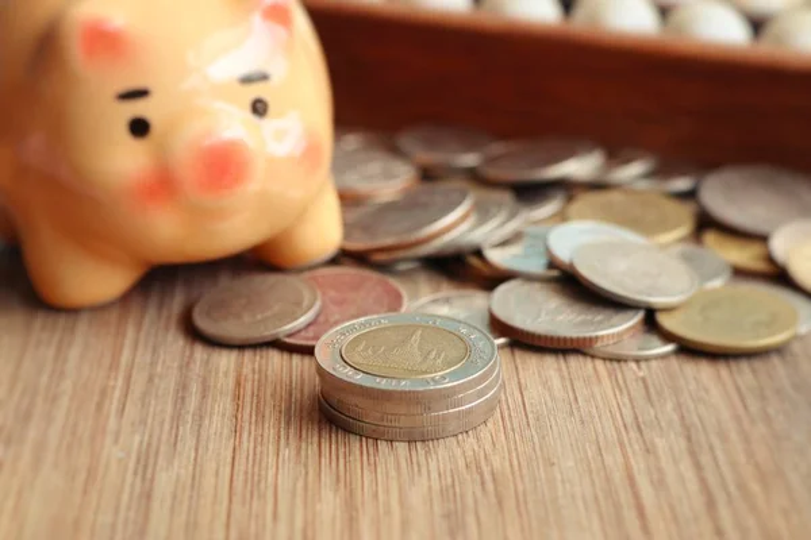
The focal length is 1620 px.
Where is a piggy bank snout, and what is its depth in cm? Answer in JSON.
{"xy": [215, 165], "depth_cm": 24.0}
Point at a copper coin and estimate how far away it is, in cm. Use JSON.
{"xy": [406, 218], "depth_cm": 28.3}
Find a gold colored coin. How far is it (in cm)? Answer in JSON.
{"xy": [731, 320], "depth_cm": 25.7}
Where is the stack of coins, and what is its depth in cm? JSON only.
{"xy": [408, 377], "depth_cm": 23.0}
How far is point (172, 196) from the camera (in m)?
0.242
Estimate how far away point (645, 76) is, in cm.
30.6
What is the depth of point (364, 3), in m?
0.314
